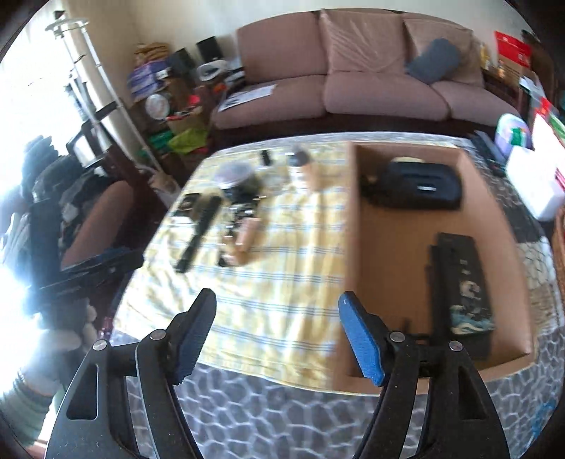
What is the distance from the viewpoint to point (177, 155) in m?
1.469

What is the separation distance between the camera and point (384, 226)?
12.51 inches

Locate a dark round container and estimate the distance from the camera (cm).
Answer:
[237,177], 41.2 cm

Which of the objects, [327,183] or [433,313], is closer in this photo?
[433,313]

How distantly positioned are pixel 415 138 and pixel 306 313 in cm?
52.1

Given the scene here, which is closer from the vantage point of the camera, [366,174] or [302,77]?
[366,174]

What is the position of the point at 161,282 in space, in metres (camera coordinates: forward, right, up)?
(0.368, -0.221, -0.092)

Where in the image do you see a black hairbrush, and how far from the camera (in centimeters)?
(200, 233), 42.0 centimeters

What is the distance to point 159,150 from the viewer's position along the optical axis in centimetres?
139.4

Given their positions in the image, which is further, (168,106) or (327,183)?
(168,106)

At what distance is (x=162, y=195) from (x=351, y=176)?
113.6 cm

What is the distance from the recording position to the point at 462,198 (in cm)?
27.4

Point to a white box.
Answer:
[533,184]

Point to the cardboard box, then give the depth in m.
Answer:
(388, 265), 0.278 m

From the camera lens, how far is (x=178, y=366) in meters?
0.062

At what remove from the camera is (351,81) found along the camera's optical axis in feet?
2.803

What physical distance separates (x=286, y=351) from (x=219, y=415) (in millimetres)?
132

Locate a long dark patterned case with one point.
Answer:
(463, 282)

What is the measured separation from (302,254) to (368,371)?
0.262 metres

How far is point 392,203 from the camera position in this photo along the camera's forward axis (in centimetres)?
32.3

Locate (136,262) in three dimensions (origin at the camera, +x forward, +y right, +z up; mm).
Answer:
(182, -140, -28)

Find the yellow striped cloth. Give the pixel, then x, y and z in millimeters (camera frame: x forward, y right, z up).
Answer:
[283,282], at (307, 8, -70)

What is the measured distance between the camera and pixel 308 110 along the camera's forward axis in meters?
0.905
